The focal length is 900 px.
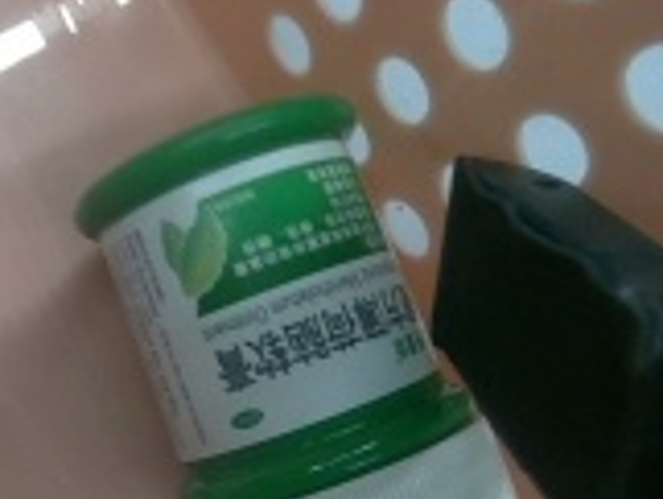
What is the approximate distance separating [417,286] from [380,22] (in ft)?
0.131

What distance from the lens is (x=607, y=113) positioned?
0.096m

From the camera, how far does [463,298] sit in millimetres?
103

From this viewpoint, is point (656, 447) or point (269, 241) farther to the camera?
point (269, 241)

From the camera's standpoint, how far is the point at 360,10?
0.114 meters

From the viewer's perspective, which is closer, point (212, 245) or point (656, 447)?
point (656, 447)

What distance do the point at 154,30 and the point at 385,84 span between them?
0.045 metres

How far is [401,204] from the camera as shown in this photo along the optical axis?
128mm

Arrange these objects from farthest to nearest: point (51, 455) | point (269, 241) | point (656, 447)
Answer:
point (51, 455) → point (269, 241) → point (656, 447)

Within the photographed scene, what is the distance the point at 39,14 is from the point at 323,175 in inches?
2.38

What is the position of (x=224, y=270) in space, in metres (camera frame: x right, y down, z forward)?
(-0.013, 0.002, 0.103)

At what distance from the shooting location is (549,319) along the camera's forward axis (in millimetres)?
87

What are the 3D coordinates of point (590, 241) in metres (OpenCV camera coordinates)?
(0.023, -0.001, 0.088)

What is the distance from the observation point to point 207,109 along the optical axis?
0.144 m

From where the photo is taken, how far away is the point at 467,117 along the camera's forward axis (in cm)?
11.0

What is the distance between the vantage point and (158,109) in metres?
0.140

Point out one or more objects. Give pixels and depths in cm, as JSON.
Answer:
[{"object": "jar", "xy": [294, 344], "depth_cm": 10.2}]

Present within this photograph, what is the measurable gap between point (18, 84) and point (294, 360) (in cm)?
6.5
